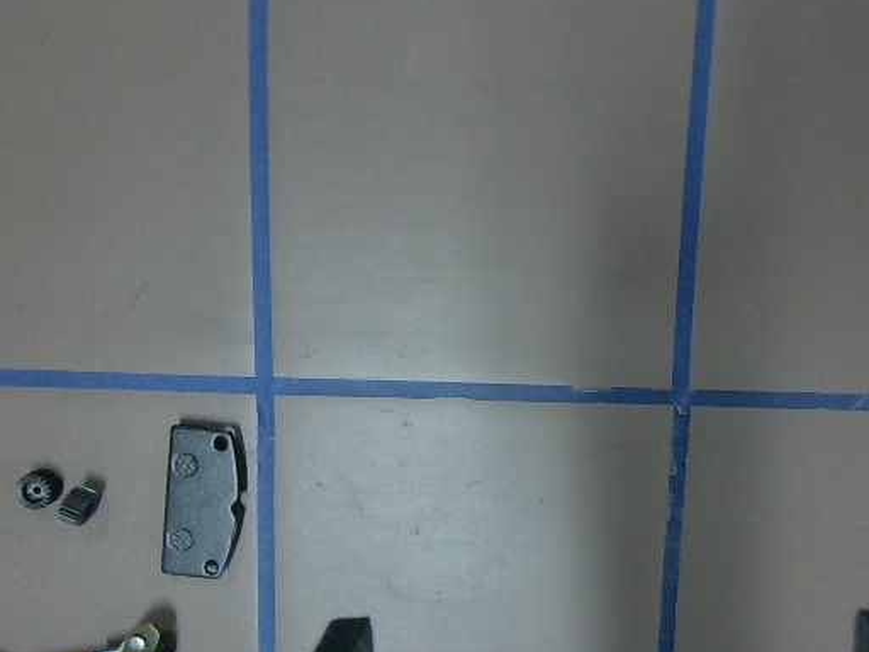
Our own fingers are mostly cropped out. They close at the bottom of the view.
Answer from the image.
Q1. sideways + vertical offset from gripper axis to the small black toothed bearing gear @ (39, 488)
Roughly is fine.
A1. 0.30 meters left; 0.05 meters down

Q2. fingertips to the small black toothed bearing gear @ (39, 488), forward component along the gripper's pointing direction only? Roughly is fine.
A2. ~0.28 meters

